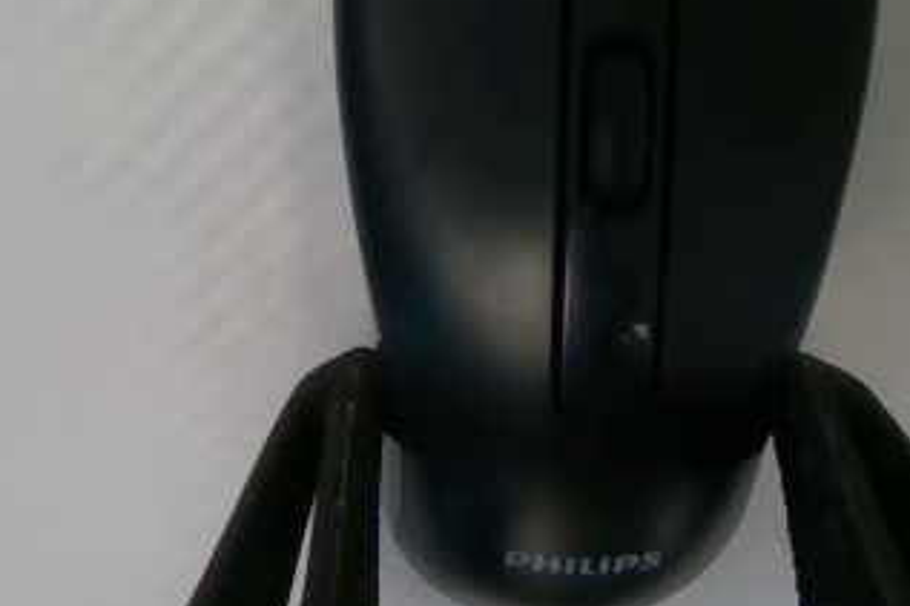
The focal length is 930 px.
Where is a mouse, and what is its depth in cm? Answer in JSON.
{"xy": [607, 56], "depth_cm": 9.4}
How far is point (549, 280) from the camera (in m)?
0.103
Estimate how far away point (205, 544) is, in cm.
16.0
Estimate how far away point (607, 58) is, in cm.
9.4
